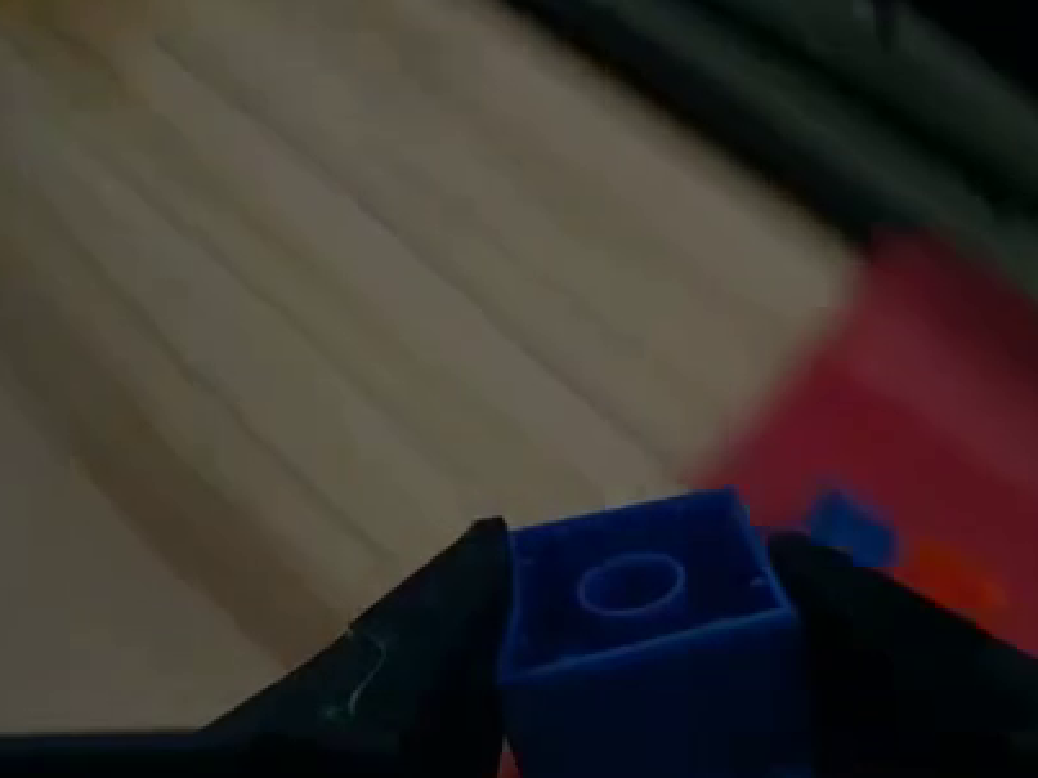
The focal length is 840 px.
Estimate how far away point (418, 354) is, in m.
0.325
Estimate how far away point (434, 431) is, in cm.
31.1
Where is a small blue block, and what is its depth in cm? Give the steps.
Pixel: (652, 668)
Opposite edges: (500, 686), (796, 627)
Span in pixels = √((796 − 500)² + (686 − 627)²) = 302 px
Actual span ≈ 3.0 cm
Depth = focal length × actual span / span in pixels = 840 × 3.0 / 302 = 8.3 cm
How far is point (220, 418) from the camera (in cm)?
30.8
